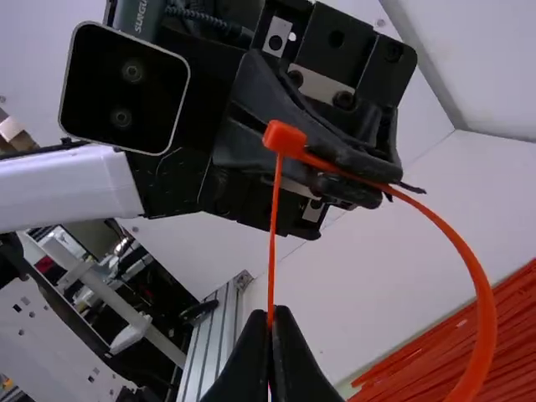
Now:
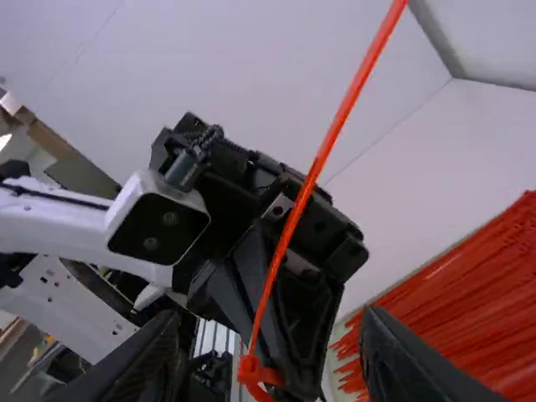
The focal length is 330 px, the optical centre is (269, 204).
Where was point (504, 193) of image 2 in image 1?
[524, 245]
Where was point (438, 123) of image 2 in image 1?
[444, 171]
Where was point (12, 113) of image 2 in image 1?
[9, 139]
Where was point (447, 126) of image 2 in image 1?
[454, 175]
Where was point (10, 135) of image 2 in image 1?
hidden
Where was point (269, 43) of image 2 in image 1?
hidden
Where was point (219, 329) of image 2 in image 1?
[205, 382]
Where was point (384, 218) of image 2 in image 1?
[392, 265]
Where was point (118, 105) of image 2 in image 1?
hidden
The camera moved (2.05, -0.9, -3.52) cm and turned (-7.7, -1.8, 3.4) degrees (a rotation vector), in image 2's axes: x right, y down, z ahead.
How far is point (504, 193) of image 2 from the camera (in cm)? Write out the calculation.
Match in image 1: (524, 245)
Lens distortion: small
Corrected for the turn = (524, 245) rotated by (7.7, 1.8, -3.4) degrees = (540, 185)
Parallax in x = 540 − 504 = 36 px
Pixels from centre = 540 − 269 = 271 px
Depth = (focal length × move right − pixels from centre × move ahead) ÷ parallax = (330 × 2.05 − 271 × (-3.52)) ÷ 36 = (676.5 − (-953.92)) ÷ 36 = 1630.42 ÷ 36 = 45.3 cm
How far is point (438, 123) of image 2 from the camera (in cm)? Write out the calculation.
Match in image 1: (444, 171)
Lens distortion: small
Corrected for the turn = (444, 171) rotated by (7.7, 1.8, -3.4) degrees = (458, 113)
Parallax in x = 458 − 438 = 20 px
Pixels from centre = 458 − 269 = 189 px
Depth = (focal length × move right − pixels from centre × move ahead) ÷ parallax = (330 × 2.05 − 189 × (-3.52)) ÷ 20 = (676.5 − (-665.28)) ÷ 20 = 1341.78 ÷ 20 = 67.1 cm
